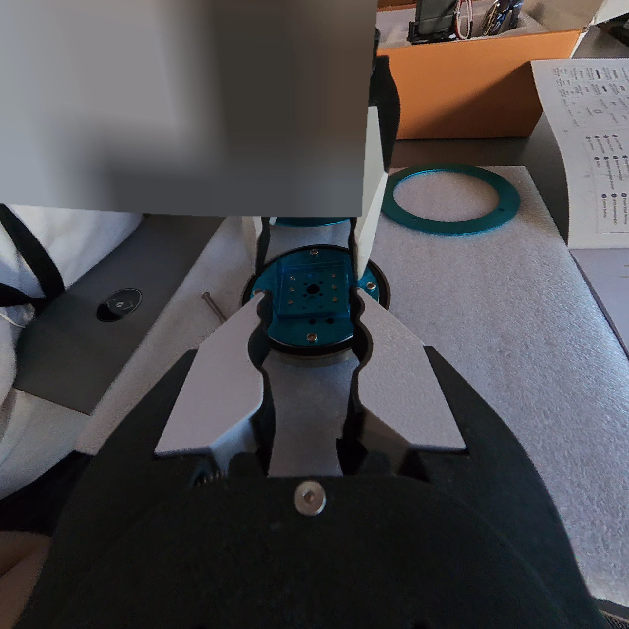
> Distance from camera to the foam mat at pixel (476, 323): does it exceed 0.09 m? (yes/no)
Yes.
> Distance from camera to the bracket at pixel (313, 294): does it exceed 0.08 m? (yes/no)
Yes.
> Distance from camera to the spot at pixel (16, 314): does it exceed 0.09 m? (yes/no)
Yes.
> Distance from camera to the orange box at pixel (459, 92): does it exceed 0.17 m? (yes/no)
Yes.
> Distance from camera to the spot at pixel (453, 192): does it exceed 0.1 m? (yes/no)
Yes.
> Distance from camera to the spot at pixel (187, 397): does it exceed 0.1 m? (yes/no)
No.
